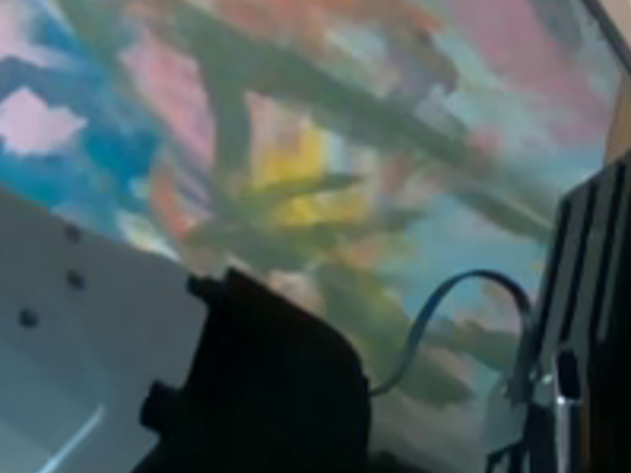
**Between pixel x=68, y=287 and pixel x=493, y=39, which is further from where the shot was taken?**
pixel x=493, y=39

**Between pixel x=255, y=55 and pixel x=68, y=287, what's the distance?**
0.780 meters

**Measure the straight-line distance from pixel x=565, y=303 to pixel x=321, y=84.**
0.655 meters

